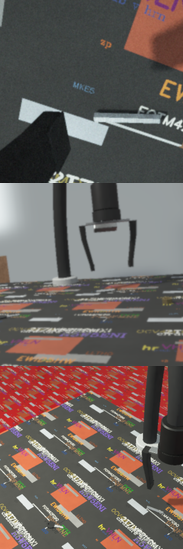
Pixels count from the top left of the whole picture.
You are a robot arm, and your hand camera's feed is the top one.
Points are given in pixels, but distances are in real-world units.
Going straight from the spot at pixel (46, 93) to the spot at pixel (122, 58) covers 6 cm.
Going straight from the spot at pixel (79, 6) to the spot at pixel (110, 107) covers 7 cm.
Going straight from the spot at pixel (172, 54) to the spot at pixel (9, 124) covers 14 cm.
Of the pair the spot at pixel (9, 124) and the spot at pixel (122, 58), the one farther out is the spot at pixel (9, 124).
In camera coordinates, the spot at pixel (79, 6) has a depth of 17 cm.
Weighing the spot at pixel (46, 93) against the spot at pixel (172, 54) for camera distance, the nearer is the spot at pixel (172, 54).
